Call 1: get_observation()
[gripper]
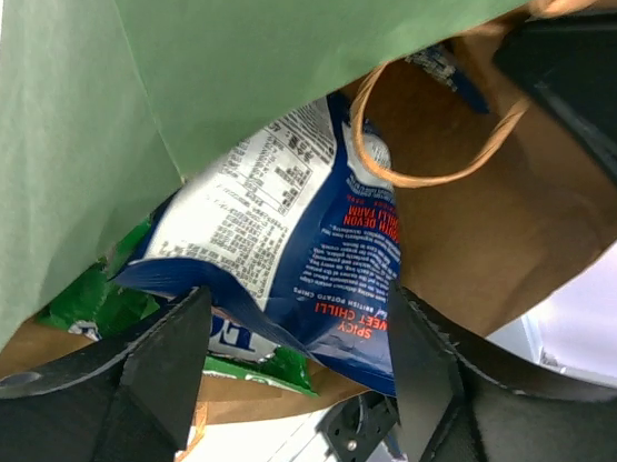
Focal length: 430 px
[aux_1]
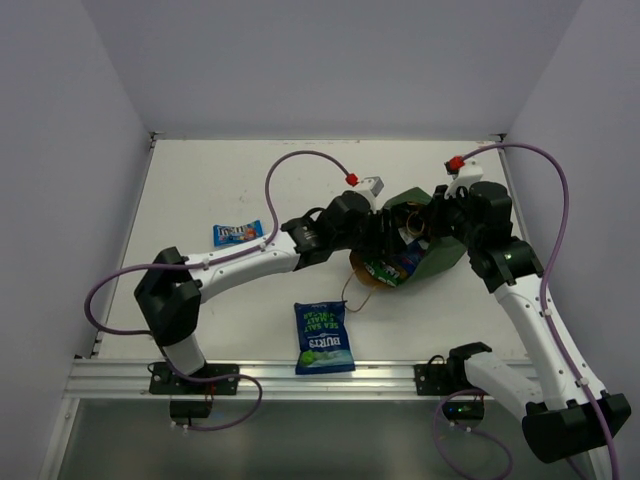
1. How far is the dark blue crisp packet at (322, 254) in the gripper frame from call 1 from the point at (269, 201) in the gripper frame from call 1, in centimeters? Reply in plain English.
approx 2.9 cm
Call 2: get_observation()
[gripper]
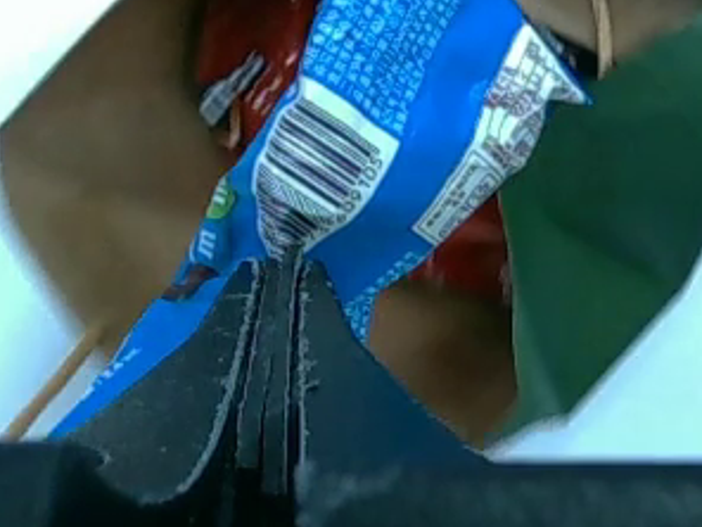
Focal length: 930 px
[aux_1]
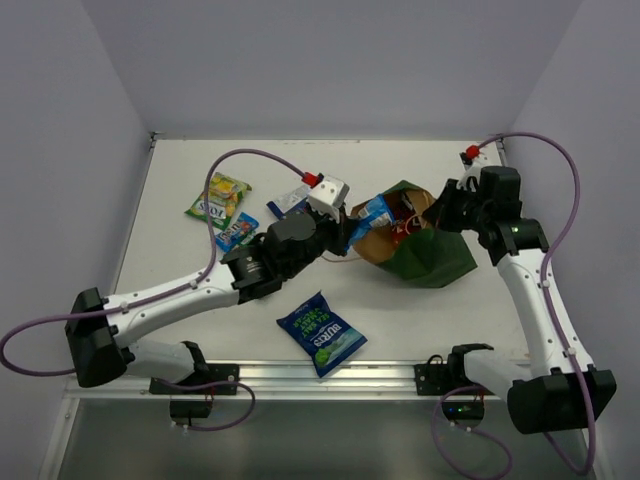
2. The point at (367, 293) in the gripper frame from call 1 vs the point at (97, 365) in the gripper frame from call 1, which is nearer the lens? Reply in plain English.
The point at (97, 365) in the gripper frame from call 1, by the look of it.
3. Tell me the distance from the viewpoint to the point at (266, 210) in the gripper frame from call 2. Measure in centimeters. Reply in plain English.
I'd say 15.5 cm.
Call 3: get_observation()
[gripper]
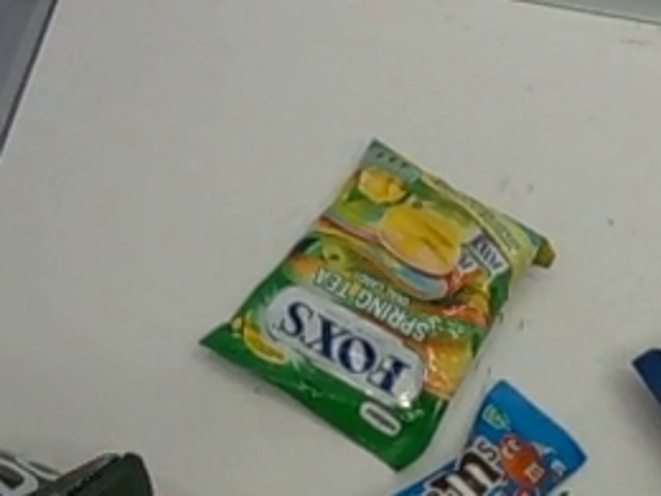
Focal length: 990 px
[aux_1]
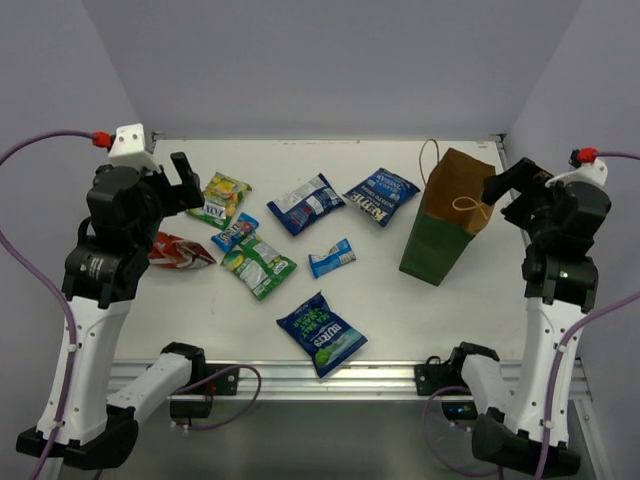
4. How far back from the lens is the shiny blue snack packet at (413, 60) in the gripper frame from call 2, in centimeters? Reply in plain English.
14.9 cm from the camera.
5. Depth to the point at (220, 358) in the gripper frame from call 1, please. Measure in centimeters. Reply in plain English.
Close to 17.3 cm.
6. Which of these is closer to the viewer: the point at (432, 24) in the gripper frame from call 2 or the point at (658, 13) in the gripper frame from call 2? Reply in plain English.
The point at (432, 24) in the gripper frame from call 2, I think.
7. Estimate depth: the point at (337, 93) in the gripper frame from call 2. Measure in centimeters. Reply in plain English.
Somewhere near 14.4 cm.
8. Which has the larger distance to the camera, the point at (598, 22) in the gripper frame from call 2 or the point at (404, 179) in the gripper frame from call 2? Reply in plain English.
The point at (598, 22) in the gripper frame from call 2 is further.
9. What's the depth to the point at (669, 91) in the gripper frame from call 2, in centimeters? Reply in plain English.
The depth is 26.4 cm.
